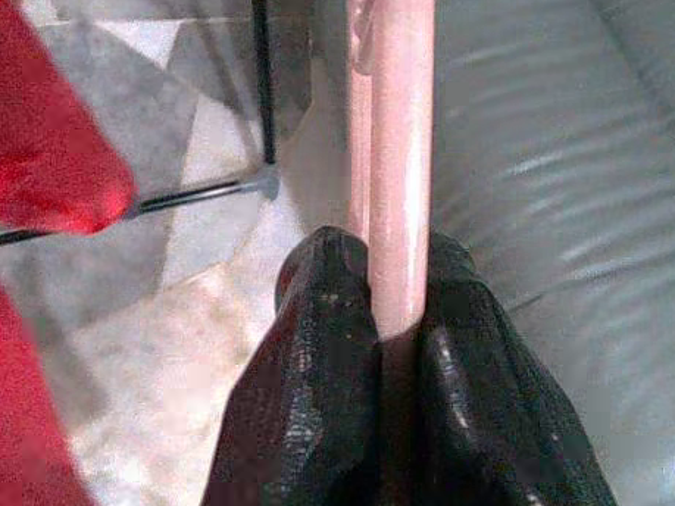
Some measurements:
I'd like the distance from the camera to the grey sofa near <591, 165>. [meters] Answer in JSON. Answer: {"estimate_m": 0.467}
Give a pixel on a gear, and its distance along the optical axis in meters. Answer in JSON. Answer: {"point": null, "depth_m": null}
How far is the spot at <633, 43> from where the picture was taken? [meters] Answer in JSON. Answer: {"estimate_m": 0.529}
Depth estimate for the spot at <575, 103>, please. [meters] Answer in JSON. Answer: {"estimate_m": 0.488}
